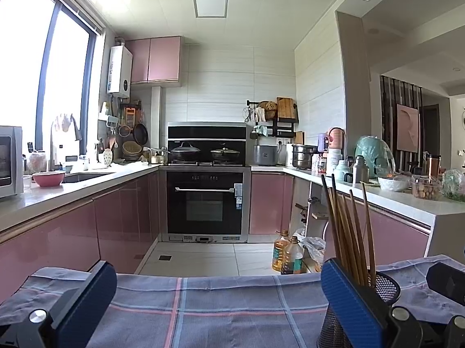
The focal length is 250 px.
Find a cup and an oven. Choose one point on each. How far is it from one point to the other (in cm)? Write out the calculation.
Cup: pixel (335, 337), depth ≈ 23.4 cm
Oven: pixel (206, 204), depth ≈ 251.5 cm
Difference in the image plane ≈ 25.4 cm
Depth difference = 251.5 − 23.4 = 228.1 cm
Total distance = √(difference in the image plane² + depth difference²) = √(25.4² + 228.1²) = 229.5 cm
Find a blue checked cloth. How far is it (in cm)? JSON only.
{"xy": [216, 335], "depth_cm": 29.6}
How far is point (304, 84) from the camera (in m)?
2.583
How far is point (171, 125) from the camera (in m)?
2.828
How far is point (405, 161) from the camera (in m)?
3.050
